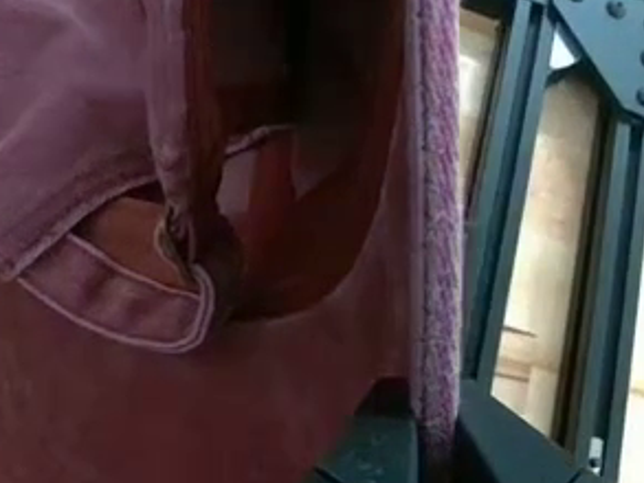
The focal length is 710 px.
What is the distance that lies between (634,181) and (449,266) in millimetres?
249

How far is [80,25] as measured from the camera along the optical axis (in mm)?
174

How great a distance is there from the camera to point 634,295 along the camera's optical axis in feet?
0.93

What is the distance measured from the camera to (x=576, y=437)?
259 mm

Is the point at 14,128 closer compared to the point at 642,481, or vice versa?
the point at 14,128

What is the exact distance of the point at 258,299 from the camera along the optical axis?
0.484 feet

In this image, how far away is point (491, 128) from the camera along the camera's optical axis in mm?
301

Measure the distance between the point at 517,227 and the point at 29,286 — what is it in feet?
0.62

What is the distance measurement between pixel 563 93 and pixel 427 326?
0.857ft

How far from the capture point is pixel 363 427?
8.4cm

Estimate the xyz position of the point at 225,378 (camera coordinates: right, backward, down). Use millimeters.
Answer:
(-20, -147, 28)

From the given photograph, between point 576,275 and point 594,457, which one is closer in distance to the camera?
point 594,457

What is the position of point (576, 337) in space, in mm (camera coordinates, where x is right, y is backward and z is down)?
(105, -284, 39)

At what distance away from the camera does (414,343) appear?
91 mm

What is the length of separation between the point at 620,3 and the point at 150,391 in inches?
11.27

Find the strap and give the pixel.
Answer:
(174, 242)

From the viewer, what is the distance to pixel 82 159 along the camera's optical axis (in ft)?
0.54

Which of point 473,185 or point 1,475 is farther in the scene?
point 473,185
